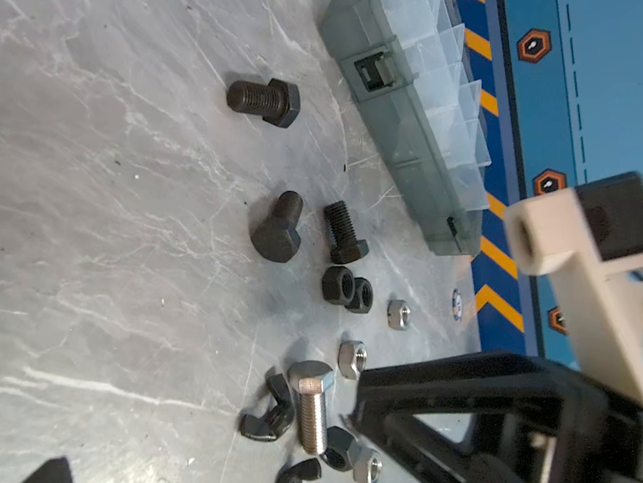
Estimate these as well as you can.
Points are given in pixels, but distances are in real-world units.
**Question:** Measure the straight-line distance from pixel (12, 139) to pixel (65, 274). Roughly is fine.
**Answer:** 47 mm.

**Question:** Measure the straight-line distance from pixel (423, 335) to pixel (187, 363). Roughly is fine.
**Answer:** 325 mm.

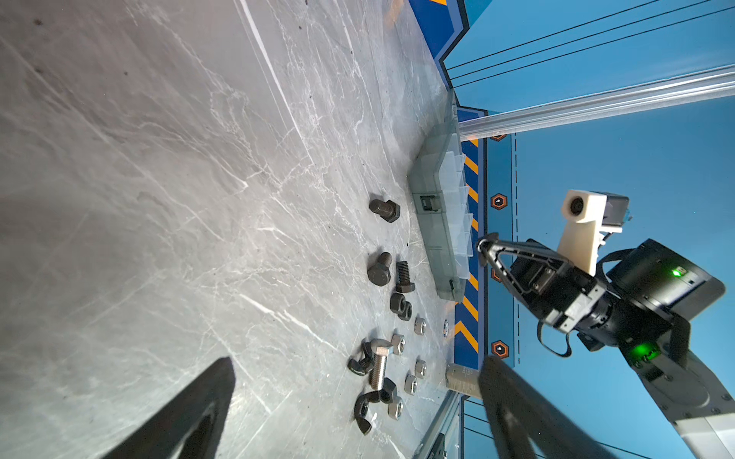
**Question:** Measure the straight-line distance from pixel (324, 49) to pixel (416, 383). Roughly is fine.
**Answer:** 442 mm.

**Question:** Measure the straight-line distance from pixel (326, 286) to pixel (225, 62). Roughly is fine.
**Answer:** 174 mm.

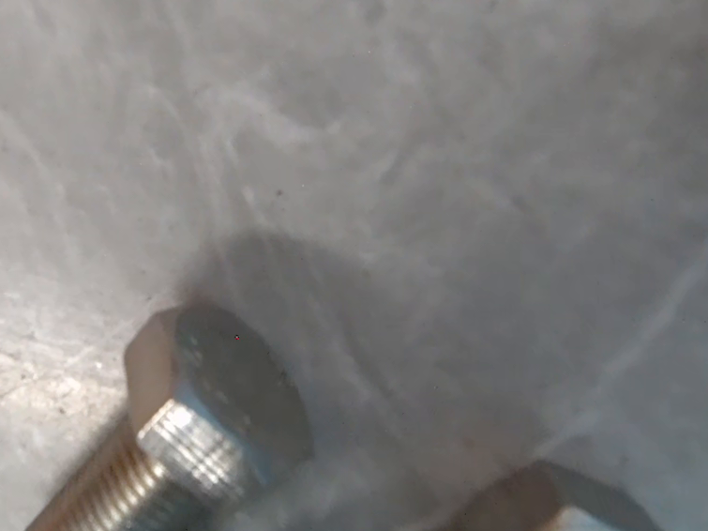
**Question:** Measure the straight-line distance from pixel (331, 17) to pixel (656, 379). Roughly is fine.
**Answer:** 61 mm.

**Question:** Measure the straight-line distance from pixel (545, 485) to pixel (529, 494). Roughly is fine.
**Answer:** 2 mm.

